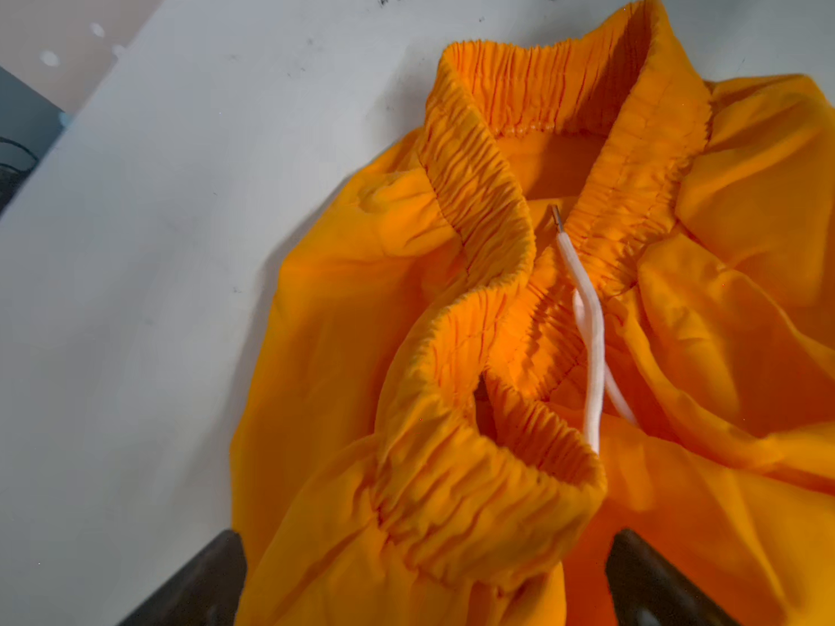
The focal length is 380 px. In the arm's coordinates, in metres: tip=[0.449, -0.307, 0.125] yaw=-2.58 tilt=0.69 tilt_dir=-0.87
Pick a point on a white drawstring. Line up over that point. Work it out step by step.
White drawstring: pixel (586, 301)
Where the gripper would land: (421, 549)
Gap right in the picture ≈ 0.062 m
Gap up in the picture ≈ 0.072 m
Picture right, in the arm's axes = (cos(yaw), sin(yaw)) = (cos(-2.58), sin(-2.58)) = (-0.846, -0.533)
Picture up, in the arm's axes = (-sin(yaw), cos(yaw)) = (0.533, -0.846)
Move = gap right × picture right + gap up × picture up = 0.062 × (-0.846, -0.533) + 0.072 × (0.533, -0.846) = (-0.014, -0.094) m
Goal = tip + move = (0.449, -0.307) + (-0.014, -0.094) = (0.435, -0.401) m
Distance to move = √((-0.014)² + (-0.094)²) = 0.095 m
Lined up before the move (within 0.02 m)? 0.095 ≥ 0.02, so no
